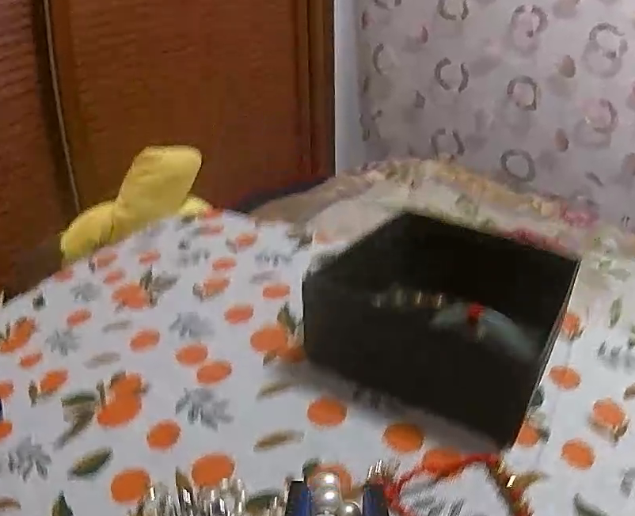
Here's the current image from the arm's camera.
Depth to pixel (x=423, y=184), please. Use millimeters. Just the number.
1328
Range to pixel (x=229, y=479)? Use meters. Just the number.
0.207
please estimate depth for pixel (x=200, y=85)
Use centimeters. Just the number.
103.8
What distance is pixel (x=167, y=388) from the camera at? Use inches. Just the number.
10.5
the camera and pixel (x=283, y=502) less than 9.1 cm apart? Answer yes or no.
no
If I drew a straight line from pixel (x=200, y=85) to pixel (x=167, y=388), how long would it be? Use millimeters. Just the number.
922
